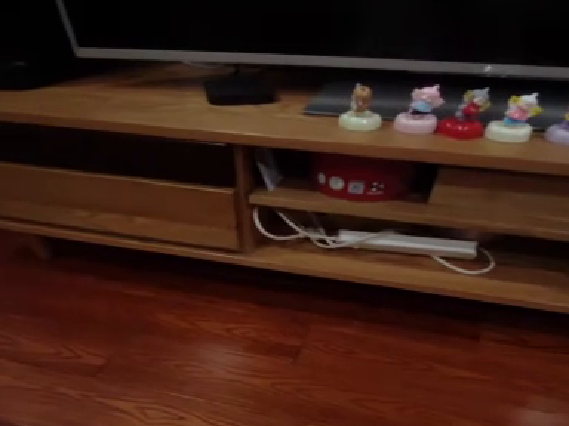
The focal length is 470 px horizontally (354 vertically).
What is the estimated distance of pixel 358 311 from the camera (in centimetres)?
86.7

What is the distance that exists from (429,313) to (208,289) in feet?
1.45

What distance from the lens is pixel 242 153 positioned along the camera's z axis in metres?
0.68

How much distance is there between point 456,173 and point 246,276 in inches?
19.74

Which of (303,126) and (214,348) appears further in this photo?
(214,348)

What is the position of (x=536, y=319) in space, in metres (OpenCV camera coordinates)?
(0.481, 0.269, 0.847)

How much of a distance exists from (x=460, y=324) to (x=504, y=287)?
7.79 inches

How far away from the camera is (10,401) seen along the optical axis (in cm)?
66.8

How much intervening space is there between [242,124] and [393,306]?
521mm

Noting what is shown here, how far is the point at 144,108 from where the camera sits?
0.72m

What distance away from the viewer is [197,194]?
717 millimetres

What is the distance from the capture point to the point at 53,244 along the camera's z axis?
3.476 feet

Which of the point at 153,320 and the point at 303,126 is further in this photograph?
the point at 153,320

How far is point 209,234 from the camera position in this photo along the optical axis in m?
0.75

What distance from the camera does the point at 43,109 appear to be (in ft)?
2.36

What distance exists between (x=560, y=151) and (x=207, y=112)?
0.46 meters

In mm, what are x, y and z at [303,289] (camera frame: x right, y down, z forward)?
(38, 207, 922)

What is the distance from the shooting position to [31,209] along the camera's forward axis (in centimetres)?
83.3

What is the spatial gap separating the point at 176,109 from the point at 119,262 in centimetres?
48.3

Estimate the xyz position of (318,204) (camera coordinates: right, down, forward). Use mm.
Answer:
(51, -15, 706)
